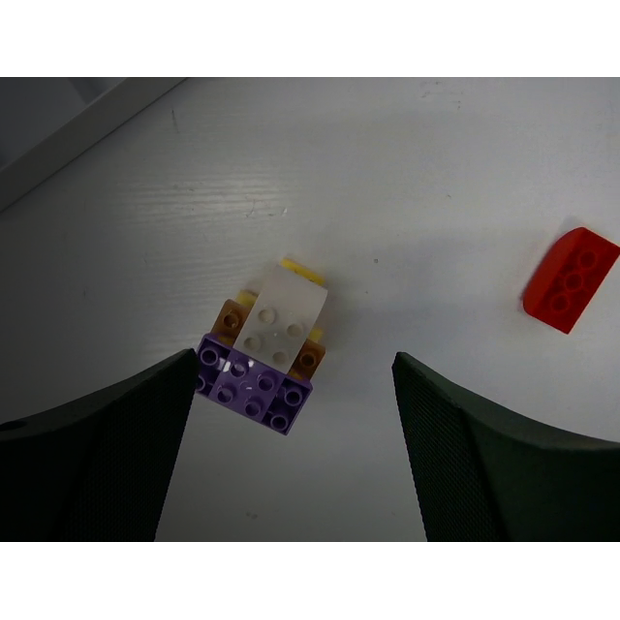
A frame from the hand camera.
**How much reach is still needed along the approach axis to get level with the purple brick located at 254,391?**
13 mm

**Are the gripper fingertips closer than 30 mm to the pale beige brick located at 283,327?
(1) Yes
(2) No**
(2)

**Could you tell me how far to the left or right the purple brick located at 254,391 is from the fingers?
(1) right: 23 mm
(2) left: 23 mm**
(2)

